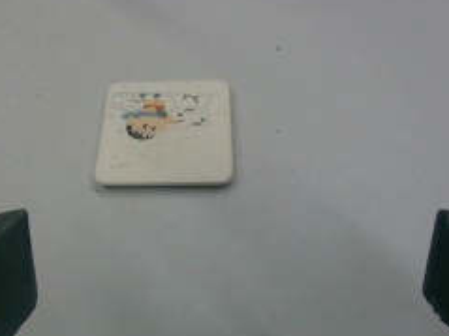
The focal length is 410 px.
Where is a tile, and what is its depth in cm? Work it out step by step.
Pixel: (164, 134)
Endpoints: (100, 132), (232, 132)
Size in pixels = 232 − 100 = 132 px
Physical size ≈ 5.8 cm
Distance = focal length × physical size / size in pixels = 410 × 5.8 / 132 = 18.0 cm
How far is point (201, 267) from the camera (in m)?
0.154
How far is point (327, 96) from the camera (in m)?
0.195
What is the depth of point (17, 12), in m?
0.237
